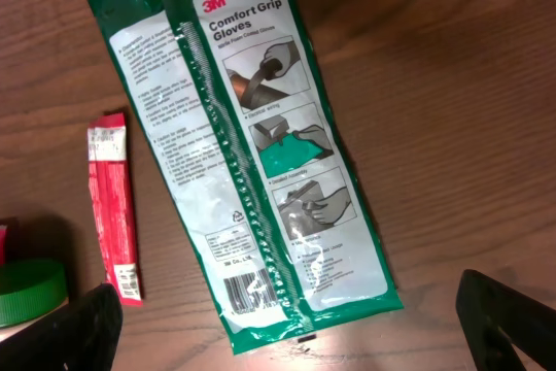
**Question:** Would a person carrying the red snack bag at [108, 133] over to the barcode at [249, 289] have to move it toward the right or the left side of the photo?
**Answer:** right

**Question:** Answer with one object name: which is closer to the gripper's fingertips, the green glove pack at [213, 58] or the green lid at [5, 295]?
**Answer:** green glove pack

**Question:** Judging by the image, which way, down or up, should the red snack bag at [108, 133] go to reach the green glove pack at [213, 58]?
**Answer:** up

